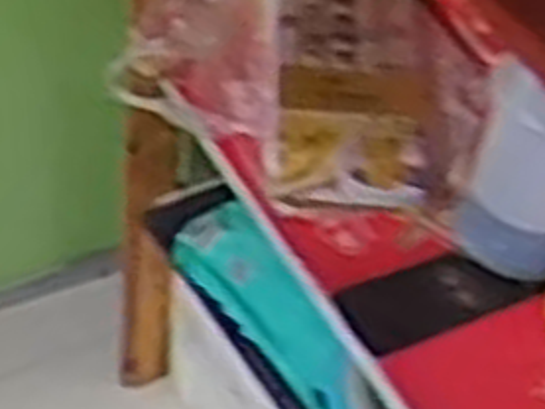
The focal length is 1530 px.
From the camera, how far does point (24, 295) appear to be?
1.70 metres

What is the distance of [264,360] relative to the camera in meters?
1.36

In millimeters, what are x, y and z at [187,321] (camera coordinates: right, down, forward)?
(-85, 118, 1546)

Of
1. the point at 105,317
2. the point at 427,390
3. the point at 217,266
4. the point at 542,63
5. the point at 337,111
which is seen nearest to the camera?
the point at 542,63

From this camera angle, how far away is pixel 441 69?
122.4 centimetres

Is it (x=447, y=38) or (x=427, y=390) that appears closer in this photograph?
(x=427, y=390)

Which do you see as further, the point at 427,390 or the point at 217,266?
the point at 217,266

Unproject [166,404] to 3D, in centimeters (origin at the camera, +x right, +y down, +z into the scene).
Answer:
(-11.9, 22.3, 171.5)

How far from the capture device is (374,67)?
4.023 feet

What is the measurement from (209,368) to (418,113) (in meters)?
0.43

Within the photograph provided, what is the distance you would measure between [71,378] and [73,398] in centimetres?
2.2

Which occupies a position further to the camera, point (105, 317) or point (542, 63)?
point (105, 317)

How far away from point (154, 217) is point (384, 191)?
361 mm

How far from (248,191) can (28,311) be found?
0.57 metres

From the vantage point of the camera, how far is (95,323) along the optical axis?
170.6cm

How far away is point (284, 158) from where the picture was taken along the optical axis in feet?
3.82

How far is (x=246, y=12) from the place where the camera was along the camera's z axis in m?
1.30

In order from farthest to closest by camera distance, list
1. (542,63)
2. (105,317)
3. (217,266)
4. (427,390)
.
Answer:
(105,317) > (217,266) > (427,390) > (542,63)

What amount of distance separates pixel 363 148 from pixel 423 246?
89 mm

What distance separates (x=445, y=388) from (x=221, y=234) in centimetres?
34.6

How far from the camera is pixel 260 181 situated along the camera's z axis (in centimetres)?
116.8

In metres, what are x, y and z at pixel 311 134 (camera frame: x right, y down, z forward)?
(0.030, -0.053, 1.169)

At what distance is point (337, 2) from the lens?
1.26 m
